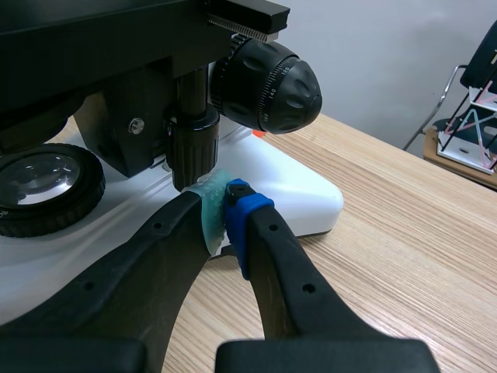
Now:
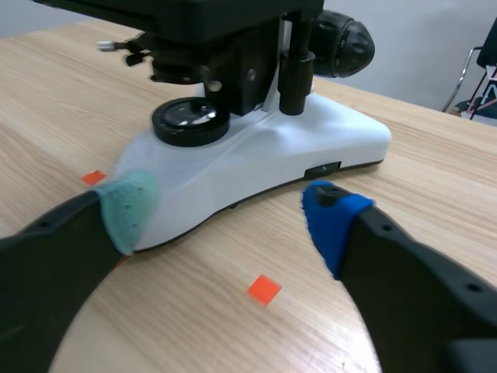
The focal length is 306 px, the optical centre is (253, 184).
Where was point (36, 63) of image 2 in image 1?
out of view
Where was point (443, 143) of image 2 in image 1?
[409, 202]
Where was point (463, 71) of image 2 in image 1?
[446, 89]
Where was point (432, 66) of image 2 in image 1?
[416, 78]
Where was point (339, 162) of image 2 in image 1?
hidden
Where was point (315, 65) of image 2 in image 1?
[236, 115]
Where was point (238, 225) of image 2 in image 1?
hidden
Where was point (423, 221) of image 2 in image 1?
hidden
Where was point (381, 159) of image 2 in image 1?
[329, 230]
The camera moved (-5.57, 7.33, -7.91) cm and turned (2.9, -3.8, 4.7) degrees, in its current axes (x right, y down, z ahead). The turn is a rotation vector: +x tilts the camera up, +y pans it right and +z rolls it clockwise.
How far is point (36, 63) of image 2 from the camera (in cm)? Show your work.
Match in image 1: out of view, so can't triangulate
Estimated depth ≈ 54.0 cm
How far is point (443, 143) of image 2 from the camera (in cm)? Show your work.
Match in image 1: (409, 202)
Lens distortion: small
With the camera's turn undone = (409, 202) rotated by (-2.9, 3.8, -4.7) degrees = (438, 204)
Parallax in y = 204 - 143 = 61 px
Pixels from centre = 204 - 184 = 20 px
Depth = (focal length * move down - pixels from centre * move ahead) / parallax = (306 * 7.33 - 20 * (-7.91)) / 61 = (2242.98 - (-158.2)) / 61 = 2401.18 / 61 = 39.4 cm
